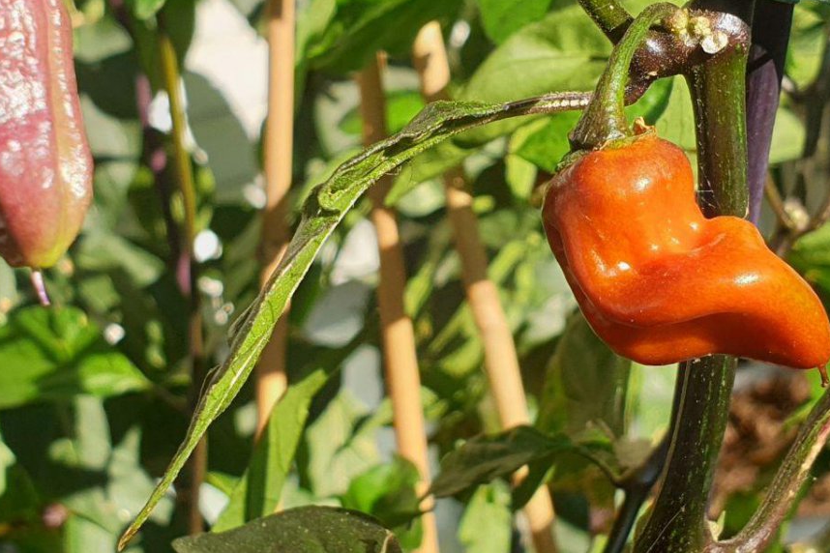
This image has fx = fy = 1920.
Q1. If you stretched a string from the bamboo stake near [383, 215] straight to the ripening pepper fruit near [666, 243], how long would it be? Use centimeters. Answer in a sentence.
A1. In the real scene, the bamboo stake near [383, 215] and the ripening pepper fruit near [666, 243] are separated by 21.9 centimetres, point to point.

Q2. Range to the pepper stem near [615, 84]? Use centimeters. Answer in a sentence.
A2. The pepper stem near [615, 84] has a depth from the camera of 24.7 centimetres.

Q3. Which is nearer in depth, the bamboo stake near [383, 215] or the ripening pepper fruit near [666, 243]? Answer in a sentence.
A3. Of the bamboo stake near [383, 215] and the ripening pepper fruit near [666, 243], nearest the camera position is the ripening pepper fruit.

